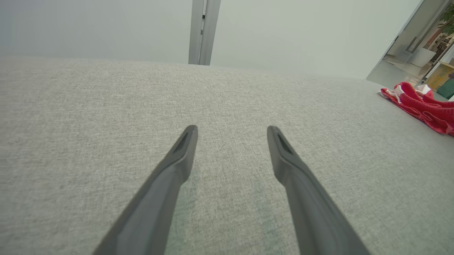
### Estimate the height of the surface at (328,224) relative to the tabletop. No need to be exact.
6 centimeters.

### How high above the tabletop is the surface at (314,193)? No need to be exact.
6 centimeters.

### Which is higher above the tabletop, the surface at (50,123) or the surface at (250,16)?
The surface at (250,16).

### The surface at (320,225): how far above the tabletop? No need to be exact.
6 centimeters.

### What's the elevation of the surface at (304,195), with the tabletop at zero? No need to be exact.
5 centimeters.

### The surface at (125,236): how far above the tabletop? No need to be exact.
4 centimeters.

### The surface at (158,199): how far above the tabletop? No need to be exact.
4 centimeters.

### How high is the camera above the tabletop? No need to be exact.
11 centimeters.

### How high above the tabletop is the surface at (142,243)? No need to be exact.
4 centimeters.

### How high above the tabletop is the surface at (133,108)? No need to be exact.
0 centimeters.

